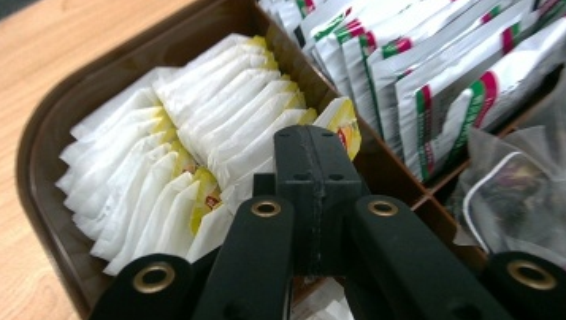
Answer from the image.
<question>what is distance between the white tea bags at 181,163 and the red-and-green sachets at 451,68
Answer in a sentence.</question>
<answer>It comes to 12.9 centimetres.</answer>
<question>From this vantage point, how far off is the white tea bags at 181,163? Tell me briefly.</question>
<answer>About 16.4 centimetres from the camera.</answer>
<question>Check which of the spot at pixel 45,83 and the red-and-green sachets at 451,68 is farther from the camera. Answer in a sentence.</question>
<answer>The spot at pixel 45,83 is deeper.</answer>
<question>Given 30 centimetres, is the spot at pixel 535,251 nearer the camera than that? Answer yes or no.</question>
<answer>yes</answer>
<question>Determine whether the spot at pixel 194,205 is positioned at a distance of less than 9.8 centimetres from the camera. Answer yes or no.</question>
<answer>no</answer>
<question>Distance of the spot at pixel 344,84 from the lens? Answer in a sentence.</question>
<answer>That's 16.5 centimetres.</answer>
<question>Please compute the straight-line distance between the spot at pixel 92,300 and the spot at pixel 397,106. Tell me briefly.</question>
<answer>roughly 14.5 centimetres</answer>
